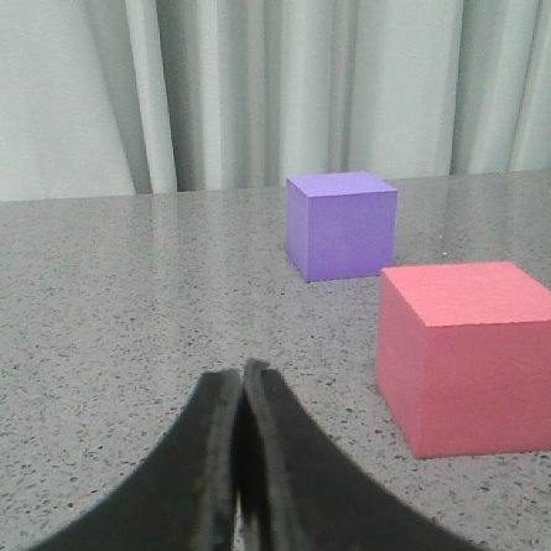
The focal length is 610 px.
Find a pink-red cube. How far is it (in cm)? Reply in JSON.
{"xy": [481, 346], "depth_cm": 22.4}
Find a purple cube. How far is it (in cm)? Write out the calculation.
Position in the image: (341, 213)
Opposite edges: (287, 226), (394, 226)
Size in pixels = 394 - 287 = 107 px
Physical size ≈ 7.6 cm
Depth = focal length * physical size / size in pixels = 610 * 7.6 / 107 = 43.3 cm
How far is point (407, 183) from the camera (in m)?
0.647
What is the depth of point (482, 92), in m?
0.665
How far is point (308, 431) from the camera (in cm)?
9.1
